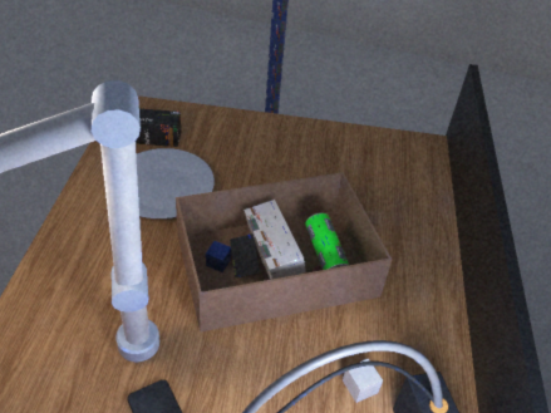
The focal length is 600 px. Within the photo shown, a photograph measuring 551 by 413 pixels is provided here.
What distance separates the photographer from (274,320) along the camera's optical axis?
3.939 feet

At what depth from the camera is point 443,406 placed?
0.968 m

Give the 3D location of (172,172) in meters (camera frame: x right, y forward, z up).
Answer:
(-0.258, 1.482, 0.085)

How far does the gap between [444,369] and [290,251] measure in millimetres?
361

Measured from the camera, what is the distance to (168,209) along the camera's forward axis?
139.0 centimetres

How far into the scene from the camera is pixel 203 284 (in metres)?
1.247

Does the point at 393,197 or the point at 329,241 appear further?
the point at 393,197

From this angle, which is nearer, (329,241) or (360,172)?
(329,241)

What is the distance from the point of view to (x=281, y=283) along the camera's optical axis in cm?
113.0

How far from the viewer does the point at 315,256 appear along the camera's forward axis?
1323 mm

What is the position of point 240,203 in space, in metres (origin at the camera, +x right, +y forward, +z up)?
(-0.078, 1.320, 0.006)

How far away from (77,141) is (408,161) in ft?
3.374

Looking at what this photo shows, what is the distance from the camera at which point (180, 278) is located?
1.257 metres

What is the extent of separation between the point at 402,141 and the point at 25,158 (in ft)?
3.675

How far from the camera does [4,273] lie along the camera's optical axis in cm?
218.3

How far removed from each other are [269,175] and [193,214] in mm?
280
